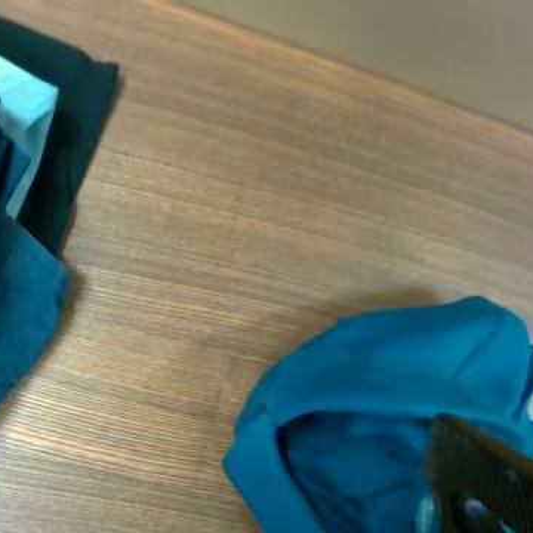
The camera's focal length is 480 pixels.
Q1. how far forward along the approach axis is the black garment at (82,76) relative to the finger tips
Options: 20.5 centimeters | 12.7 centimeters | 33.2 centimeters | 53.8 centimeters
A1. 33.2 centimeters

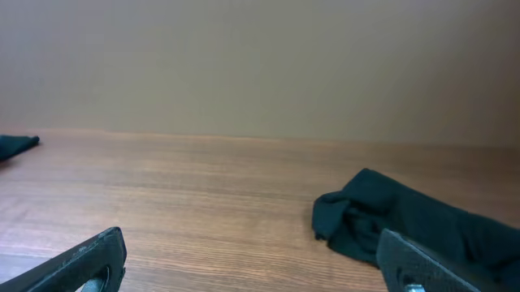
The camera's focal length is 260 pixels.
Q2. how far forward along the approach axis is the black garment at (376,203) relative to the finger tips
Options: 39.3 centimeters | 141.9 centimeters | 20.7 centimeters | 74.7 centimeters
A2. 20.7 centimeters

